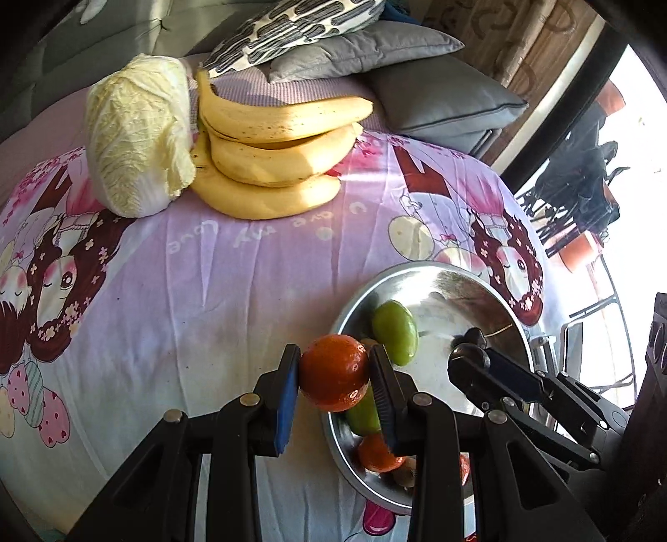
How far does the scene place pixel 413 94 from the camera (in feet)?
1.23

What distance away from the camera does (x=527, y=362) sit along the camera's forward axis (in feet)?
0.69

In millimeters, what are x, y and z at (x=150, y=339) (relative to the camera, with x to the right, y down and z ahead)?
(-154, 45, 173)

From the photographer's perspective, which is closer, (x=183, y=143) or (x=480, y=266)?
(x=183, y=143)

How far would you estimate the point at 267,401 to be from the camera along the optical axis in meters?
0.08

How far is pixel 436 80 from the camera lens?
346 millimetres

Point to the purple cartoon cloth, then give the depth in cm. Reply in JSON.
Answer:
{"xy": [209, 292], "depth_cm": 20.4}

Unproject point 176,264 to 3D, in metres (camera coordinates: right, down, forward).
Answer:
(-0.145, -0.021, 0.205)

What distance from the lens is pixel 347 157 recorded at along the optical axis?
1.069ft

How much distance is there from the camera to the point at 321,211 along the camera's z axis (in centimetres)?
27.3

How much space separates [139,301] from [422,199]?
35.4 centimetres

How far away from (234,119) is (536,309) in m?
0.44

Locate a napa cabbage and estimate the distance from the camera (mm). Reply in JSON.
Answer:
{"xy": [138, 138], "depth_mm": 123}

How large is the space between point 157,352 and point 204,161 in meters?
0.18

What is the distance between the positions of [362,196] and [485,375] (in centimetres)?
24.3

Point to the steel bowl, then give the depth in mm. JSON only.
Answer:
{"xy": [458, 300], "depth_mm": 251}

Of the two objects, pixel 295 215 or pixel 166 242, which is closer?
pixel 166 242

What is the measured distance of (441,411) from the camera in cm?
6.9

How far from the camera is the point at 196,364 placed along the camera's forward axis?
0.18 meters

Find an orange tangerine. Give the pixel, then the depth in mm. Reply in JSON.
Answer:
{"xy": [334, 372], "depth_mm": 106}

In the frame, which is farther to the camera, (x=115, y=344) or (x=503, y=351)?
(x=503, y=351)
